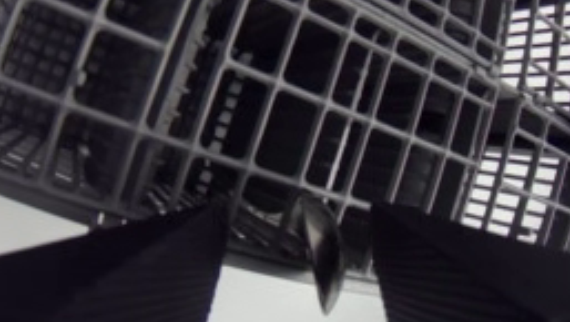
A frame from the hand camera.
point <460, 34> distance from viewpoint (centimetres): 14.7
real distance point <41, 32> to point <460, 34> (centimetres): 17.1
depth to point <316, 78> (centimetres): 13.1
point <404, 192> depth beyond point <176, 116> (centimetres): 2.9
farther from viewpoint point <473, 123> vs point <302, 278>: point <473, 123>
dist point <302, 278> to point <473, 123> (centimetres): 7.2
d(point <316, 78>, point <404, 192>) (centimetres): 4.5
